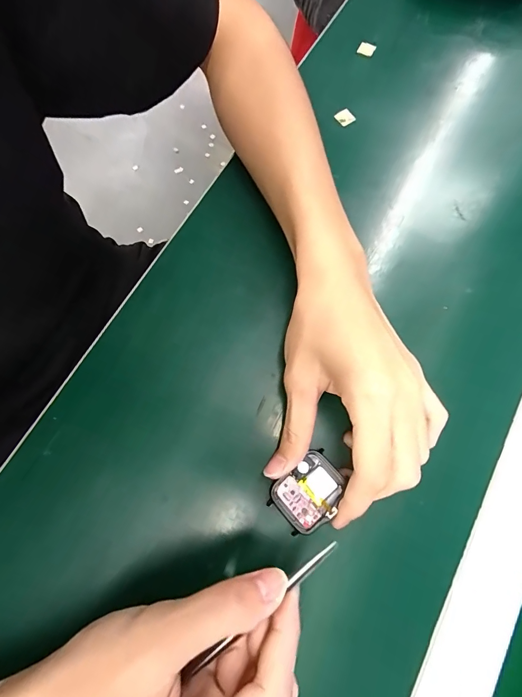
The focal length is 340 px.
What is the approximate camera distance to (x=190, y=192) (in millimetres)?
1215

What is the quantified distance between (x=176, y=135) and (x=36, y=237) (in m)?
1.06

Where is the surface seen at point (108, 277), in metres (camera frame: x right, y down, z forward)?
(-0.211, -0.097, 0.470)

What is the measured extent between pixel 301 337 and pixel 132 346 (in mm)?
156

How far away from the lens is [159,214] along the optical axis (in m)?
1.19

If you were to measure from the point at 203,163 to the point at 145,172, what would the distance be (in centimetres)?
21.0

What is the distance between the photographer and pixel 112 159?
1183 millimetres

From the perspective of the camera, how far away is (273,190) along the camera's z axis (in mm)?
266

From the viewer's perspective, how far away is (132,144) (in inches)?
48.30

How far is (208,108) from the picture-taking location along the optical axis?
4.144 ft

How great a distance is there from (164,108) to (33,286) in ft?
3.96

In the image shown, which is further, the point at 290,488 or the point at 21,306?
the point at 21,306

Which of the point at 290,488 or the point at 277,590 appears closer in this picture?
the point at 277,590

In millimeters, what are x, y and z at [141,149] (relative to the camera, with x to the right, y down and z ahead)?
(-439, -728, 1247)

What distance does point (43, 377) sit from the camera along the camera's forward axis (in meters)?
0.46

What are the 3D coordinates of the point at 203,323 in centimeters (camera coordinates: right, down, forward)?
(-4.8, -2.1, 28.6)

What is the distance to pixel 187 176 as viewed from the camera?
4.014 feet

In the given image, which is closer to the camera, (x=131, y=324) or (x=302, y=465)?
(x=302, y=465)

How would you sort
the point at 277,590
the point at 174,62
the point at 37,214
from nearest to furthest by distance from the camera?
the point at 277,590 → the point at 174,62 → the point at 37,214

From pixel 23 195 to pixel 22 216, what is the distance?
0.082 feet

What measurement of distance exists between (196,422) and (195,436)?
0.039 ft

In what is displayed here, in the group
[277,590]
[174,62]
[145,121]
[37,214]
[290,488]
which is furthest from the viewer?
[145,121]

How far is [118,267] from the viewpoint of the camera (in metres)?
0.47
